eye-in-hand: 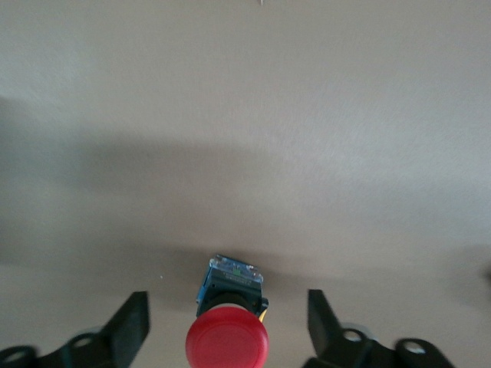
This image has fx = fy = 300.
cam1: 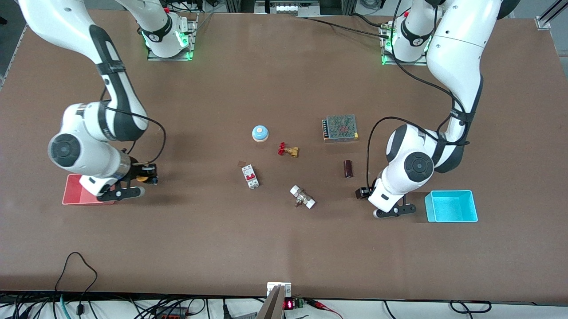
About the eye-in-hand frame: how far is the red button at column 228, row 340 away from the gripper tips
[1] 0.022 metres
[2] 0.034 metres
[2] 0.034 metres
